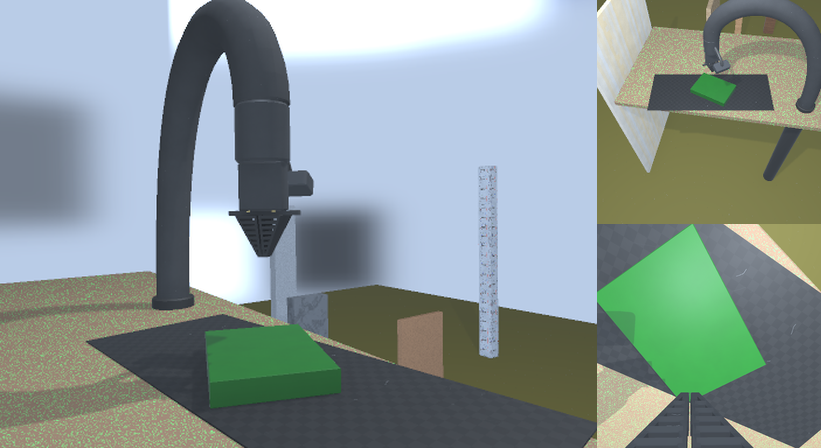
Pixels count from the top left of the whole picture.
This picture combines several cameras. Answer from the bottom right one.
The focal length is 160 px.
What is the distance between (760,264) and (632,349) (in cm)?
21.3

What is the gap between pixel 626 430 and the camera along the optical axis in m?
0.305

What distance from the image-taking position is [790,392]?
0.298 m

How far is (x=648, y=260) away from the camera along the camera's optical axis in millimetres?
174

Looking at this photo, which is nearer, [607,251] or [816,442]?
[607,251]

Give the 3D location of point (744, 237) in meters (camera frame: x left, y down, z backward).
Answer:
(-0.042, -0.118, -0.202)

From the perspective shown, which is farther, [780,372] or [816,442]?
[816,442]

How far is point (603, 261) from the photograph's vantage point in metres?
0.193

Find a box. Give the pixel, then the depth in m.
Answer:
(682, 317), 0.201 m

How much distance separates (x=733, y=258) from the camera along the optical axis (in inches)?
8.17

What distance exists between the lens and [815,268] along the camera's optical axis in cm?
114.5

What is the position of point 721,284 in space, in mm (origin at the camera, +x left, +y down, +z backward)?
(-14, -59, -191)

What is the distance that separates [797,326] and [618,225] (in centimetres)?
26.8

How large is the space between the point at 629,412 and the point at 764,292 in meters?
0.302

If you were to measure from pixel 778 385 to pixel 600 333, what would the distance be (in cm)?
29.6

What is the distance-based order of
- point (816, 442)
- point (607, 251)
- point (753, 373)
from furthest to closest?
point (816, 442)
point (753, 373)
point (607, 251)

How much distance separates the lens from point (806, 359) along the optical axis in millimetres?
275

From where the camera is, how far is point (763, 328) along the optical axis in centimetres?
24.7
